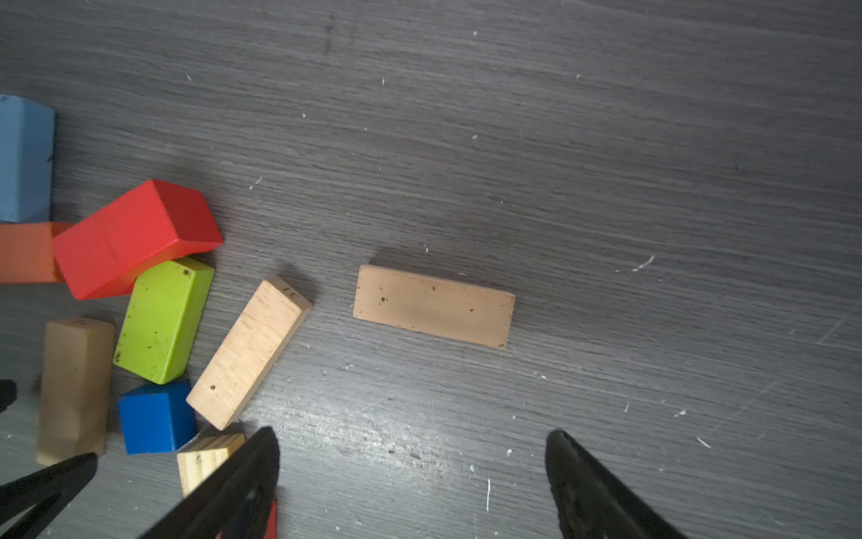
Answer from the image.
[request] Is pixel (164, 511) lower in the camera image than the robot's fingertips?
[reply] yes
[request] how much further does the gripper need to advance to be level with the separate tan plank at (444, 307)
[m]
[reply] 0.056 m
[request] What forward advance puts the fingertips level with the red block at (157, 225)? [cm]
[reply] 6.9 cm
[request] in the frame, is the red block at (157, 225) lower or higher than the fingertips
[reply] higher
